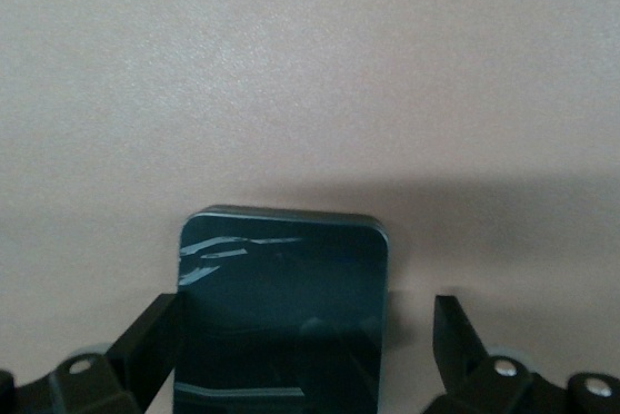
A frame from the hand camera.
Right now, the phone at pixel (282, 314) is 18 millimeters from the gripper tips.
